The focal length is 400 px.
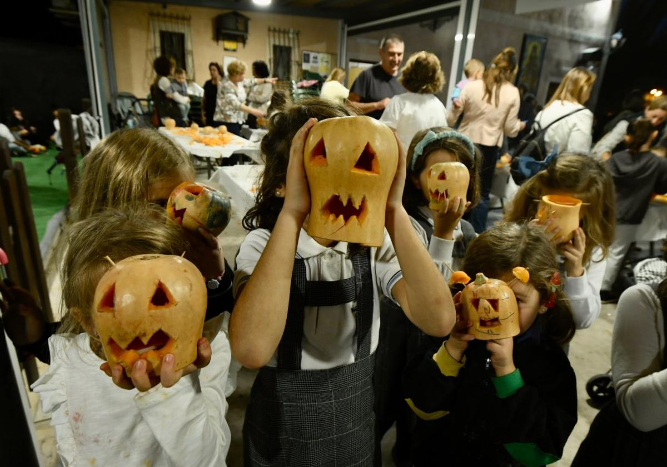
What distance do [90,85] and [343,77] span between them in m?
4.25

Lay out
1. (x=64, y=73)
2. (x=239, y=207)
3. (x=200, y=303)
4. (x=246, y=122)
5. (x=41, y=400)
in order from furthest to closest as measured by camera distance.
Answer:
(x=64, y=73), (x=246, y=122), (x=239, y=207), (x=41, y=400), (x=200, y=303)

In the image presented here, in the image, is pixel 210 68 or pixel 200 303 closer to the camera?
pixel 200 303

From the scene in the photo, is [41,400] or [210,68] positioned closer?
[41,400]

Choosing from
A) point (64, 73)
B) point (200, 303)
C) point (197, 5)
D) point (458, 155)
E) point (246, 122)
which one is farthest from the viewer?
point (64, 73)

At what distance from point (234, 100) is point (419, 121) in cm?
357

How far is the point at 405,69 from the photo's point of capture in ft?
11.0

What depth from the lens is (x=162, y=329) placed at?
2.28ft

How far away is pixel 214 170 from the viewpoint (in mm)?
6914

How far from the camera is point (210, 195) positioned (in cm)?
108

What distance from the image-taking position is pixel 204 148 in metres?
4.80

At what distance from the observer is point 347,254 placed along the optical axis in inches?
44.1

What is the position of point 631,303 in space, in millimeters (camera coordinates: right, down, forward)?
(943, 221, 1275)

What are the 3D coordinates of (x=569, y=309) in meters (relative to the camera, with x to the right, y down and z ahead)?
(0.83, 0.27, 1.41)

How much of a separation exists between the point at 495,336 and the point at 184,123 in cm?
683

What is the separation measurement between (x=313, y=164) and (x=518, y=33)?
6.68m

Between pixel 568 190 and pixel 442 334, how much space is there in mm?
1212

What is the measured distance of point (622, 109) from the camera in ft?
16.9

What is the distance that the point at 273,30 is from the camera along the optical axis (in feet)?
36.2

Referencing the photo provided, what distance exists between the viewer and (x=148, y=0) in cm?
954

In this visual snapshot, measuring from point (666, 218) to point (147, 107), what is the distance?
33.1 feet

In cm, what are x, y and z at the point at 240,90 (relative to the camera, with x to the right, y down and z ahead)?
(-142, -219, 616)

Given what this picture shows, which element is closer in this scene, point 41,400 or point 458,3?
point 41,400
